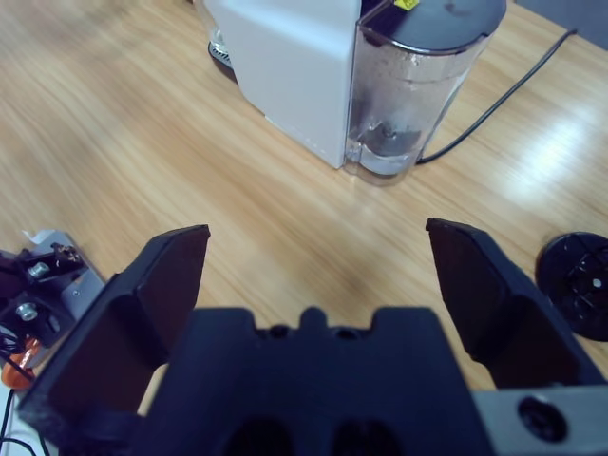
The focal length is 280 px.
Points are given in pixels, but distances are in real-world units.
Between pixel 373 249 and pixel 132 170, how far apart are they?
0.310 metres

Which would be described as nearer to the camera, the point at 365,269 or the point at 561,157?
the point at 365,269

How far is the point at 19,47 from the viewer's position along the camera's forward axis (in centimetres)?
45.2

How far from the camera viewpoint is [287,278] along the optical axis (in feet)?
0.976

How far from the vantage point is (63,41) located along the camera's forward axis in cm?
44.7

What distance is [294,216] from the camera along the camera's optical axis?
1.056 feet

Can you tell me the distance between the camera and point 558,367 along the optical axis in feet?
0.199

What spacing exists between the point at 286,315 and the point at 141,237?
0.190 m

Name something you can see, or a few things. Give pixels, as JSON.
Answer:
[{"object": "clear water tank", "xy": [418, 90]}, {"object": "black cable", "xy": [501, 101]}]

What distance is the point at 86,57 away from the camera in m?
0.429

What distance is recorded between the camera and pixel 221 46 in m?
0.383

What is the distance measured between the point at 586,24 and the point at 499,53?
150mm

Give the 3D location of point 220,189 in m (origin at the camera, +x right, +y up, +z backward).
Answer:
(-0.109, 0.062, -0.338)

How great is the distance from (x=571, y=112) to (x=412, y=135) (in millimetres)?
272

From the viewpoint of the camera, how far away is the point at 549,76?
375 millimetres

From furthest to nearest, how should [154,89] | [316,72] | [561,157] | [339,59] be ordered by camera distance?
[154,89] → [561,157] → [316,72] → [339,59]

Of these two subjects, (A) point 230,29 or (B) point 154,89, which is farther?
(B) point 154,89

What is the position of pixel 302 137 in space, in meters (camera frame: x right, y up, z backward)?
(-0.011, 0.125, -0.336)
